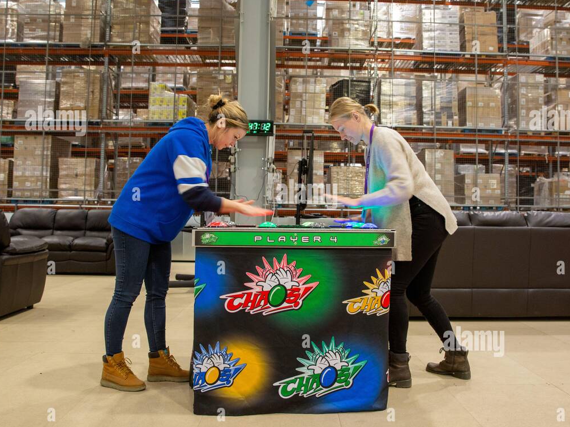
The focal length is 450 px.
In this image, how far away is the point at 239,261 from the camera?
6.42ft

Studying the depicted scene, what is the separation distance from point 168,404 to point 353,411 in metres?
0.85

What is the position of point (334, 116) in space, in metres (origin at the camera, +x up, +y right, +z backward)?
(0.51, 0.26, -2.40)

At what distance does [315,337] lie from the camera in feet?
6.42

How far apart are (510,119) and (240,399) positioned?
8.28 meters

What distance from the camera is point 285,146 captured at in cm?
861

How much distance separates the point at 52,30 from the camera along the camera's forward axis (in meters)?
8.74

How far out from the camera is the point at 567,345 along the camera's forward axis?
3.20 metres

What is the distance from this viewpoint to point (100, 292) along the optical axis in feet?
17.8

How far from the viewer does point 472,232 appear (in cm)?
387

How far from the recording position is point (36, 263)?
4172mm

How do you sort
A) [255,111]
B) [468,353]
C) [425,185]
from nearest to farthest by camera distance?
[425,185], [468,353], [255,111]

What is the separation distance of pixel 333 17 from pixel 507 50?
344cm

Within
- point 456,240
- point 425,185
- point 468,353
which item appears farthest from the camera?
point 456,240

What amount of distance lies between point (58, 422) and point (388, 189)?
1762 millimetres

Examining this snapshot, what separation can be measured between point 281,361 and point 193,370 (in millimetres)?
404

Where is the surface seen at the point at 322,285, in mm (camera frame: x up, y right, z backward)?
(-314, 167, -1975)

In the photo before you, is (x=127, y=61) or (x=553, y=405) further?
(x=127, y=61)

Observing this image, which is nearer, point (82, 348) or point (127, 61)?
point (82, 348)

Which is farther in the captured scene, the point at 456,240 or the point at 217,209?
the point at 456,240

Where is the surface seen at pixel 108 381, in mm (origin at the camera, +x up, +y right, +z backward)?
(-848, -885, -2323)

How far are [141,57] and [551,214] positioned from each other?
7.97m

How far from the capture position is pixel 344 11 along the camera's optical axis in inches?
336
